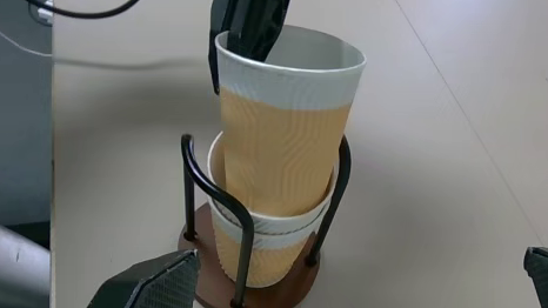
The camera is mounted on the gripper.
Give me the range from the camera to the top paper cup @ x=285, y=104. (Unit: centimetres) Somewhere near 19.7 cm.
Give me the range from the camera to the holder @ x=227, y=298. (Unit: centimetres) Somewhere near 31.1 cm.
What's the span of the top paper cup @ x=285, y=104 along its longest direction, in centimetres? around 9.7 cm
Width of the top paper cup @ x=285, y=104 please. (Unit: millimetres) Best guess: 58 mm.
